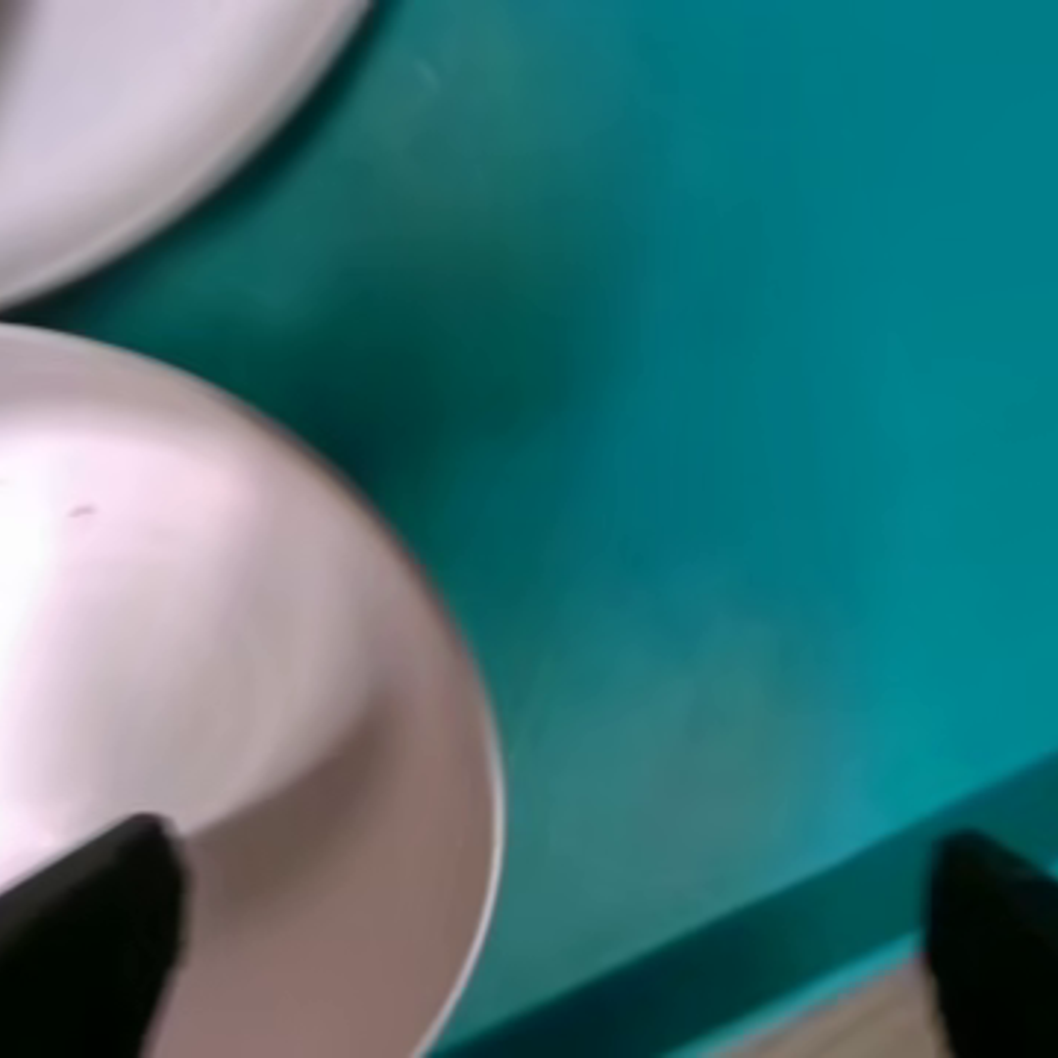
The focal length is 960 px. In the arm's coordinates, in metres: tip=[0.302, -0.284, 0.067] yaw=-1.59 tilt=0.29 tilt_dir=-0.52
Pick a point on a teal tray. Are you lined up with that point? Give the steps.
Teal tray: at (800, 321)
Where the gripper would land: (494, 645)
Gap right in the image: about 0.052 m
Gap up in the image: about 0.055 m
Image right, in the arm's axes = (cos(yaw), sin(yaw)) = (cos(-1.59), sin(-1.59)) = (-0.019, -1.000)
Image up, in the arm's axes = (-sin(yaw), cos(yaw)) = (1.000, -0.019)
Move = gap right * image right + gap up * image up = 0.052 * (-0.019, -1.000) + 0.055 * (1.000, -0.019) = (0.054, -0.053) m
Target = tip + move = (0.302, -0.284) + (0.054, -0.053) = (0.356, -0.337) m
Length of the move = sqrt(0.054^2 + (-0.053)^2) = 0.076 m
Lined up (within 0.02 m)? 0.076 >= 0.02, so no
